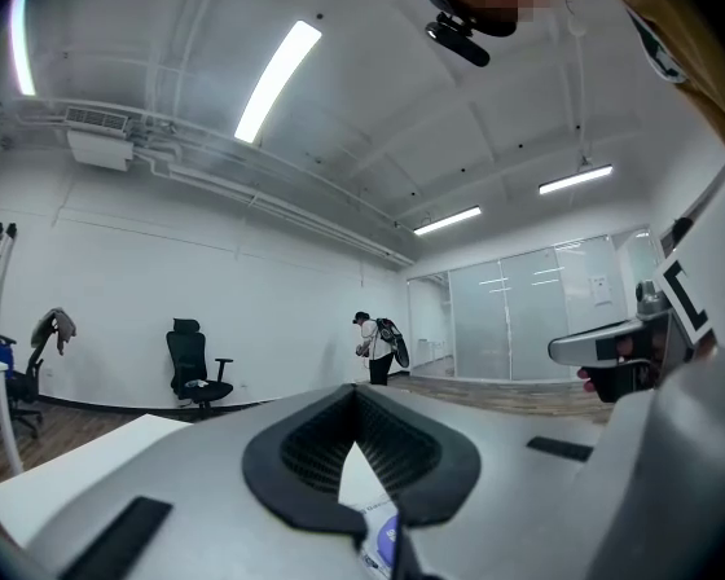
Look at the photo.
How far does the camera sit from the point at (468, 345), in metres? Approx. 3.685 m
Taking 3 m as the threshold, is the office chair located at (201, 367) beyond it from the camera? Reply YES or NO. NO
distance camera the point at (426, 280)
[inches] Approx. 183.3 in
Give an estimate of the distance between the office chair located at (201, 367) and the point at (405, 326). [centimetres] Approx. 431.0 cm
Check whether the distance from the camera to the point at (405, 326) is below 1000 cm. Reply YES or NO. YES
